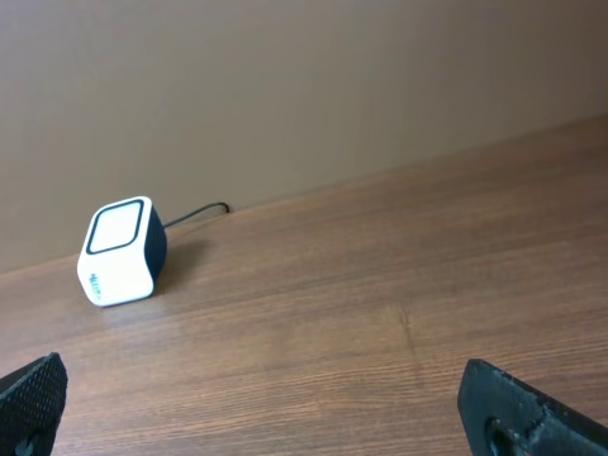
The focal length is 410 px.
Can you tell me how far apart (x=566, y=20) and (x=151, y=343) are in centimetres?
61.5

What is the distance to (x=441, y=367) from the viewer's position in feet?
0.98

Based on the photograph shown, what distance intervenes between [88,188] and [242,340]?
39.2 centimetres

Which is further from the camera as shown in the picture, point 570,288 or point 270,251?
point 270,251

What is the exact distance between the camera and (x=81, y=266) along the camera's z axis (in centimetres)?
46.3

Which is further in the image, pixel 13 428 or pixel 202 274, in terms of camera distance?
pixel 202 274

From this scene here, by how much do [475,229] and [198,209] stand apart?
1.283 ft

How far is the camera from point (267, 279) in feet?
1.48

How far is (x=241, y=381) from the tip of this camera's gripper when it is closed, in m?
0.26

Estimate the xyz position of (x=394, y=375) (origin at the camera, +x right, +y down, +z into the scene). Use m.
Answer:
(0.064, 0.106, 0.303)

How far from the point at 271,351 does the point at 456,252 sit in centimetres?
20.1

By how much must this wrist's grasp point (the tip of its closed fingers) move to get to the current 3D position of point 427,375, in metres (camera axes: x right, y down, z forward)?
(0.096, 0.069, 0.203)

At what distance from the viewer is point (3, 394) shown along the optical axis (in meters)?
0.07

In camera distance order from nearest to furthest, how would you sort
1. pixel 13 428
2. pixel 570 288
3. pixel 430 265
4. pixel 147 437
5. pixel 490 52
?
pixel 13 428
pixel 147 437
pixel 570 288
pixel 430 265
pixel 490 52

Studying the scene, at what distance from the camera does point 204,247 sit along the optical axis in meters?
0.55

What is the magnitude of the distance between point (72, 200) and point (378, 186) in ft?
1.52

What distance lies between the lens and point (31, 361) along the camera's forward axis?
16.64 inches

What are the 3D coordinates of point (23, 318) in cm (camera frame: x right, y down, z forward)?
(-37.2, 12.1, 50.8)

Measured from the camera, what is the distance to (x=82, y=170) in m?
0.58

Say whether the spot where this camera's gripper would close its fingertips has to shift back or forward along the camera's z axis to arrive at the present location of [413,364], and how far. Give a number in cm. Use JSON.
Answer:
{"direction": "forward", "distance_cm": 21.3}

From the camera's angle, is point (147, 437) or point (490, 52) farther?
point (490, 52)

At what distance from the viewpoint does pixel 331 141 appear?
23.18 inches

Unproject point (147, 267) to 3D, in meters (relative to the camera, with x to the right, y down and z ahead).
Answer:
(-0.181, 0.046, 0.459)

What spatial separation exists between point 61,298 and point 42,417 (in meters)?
0.53

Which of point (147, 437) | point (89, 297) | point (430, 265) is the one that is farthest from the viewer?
point (89, 297)

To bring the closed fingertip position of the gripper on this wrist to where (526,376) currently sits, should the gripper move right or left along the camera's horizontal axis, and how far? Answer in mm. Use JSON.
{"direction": "right", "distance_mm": 152}

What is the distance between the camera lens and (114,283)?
18.16 inches
